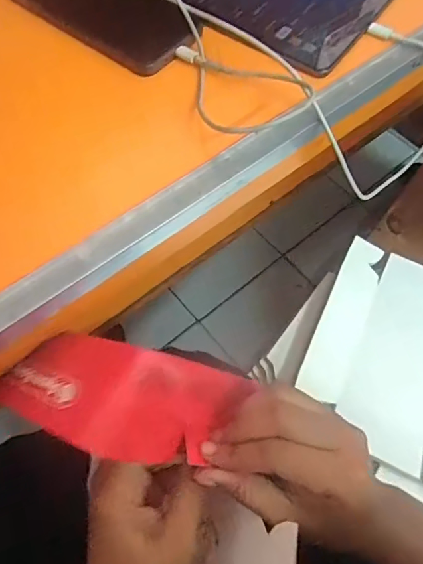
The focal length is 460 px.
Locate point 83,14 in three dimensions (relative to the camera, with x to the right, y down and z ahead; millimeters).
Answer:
(-116, -242, 398)

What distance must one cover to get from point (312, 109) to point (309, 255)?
0.936m

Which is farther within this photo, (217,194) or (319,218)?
(319,218)

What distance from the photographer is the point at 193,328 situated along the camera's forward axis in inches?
45.50

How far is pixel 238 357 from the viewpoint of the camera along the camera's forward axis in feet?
3.752

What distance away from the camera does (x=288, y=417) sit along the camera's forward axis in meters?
0.274

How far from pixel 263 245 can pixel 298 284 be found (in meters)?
0.134

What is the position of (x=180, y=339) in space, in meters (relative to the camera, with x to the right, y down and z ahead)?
(-0.076, 0.140, 1.151)

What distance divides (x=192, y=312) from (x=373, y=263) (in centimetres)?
54.6

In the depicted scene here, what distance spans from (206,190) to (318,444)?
17.0 centimetres

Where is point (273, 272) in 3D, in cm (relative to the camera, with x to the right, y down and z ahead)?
(15.9, -2.6, 120.8)

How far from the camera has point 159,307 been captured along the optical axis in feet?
3.793

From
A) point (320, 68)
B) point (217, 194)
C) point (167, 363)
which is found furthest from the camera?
point (320, 68)

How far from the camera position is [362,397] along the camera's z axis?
77.3cm

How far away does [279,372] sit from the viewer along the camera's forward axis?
0.628 metres

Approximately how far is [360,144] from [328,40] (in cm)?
91.0

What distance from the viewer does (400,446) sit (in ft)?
2.528

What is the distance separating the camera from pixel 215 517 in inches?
13.11

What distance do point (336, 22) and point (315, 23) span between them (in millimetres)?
18

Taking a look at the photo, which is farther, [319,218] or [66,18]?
[319,218]

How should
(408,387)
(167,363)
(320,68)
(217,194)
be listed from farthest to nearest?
(408,387) → (320,68) → (217,194) → (167,363)

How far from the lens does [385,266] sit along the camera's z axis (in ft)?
2.279
